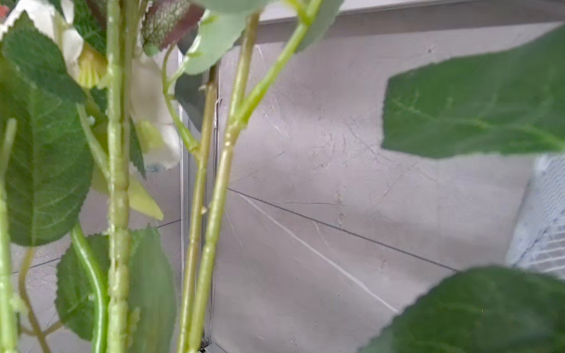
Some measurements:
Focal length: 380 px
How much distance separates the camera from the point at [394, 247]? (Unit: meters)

approx. 0.370 m

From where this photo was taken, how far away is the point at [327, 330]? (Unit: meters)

approx. 0.424 m

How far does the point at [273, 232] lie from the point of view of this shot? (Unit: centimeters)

approx. 45.6 cm

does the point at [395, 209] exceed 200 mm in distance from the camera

yes

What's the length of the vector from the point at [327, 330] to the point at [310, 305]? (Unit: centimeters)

approx. 3.0 cm

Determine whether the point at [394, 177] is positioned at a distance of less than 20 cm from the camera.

no

